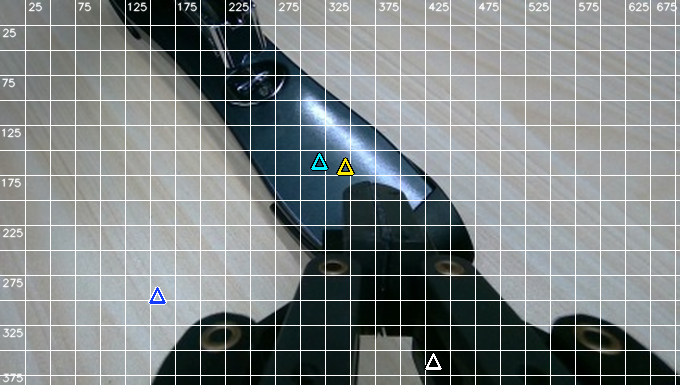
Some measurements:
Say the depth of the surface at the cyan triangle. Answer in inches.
4.9 inches.
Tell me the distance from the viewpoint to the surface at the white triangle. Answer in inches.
2.6 inches.
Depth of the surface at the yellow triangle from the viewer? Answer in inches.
4.8 inches.
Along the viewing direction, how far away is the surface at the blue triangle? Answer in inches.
4.8 inches.
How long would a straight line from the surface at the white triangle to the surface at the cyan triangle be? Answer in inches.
3.0 inches.
